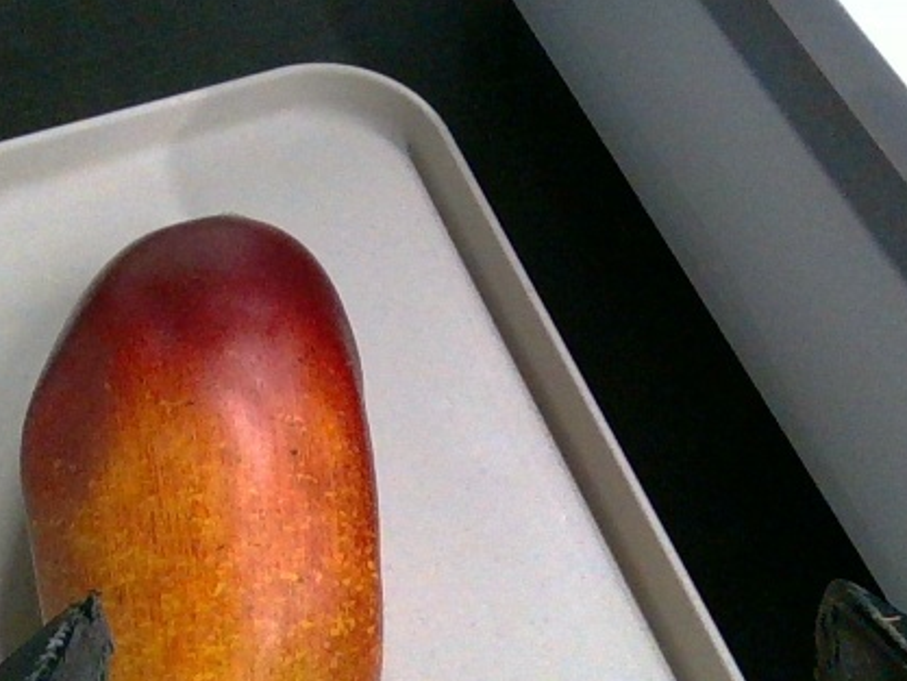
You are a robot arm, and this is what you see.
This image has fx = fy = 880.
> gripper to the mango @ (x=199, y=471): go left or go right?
left
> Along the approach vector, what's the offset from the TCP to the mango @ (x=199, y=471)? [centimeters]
3.6
